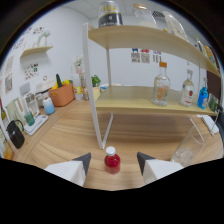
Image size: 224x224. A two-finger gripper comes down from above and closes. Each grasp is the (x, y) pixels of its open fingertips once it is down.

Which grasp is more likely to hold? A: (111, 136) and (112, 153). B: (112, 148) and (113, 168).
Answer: B

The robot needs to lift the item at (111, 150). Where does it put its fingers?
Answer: [[108, 168], [115, 148]]

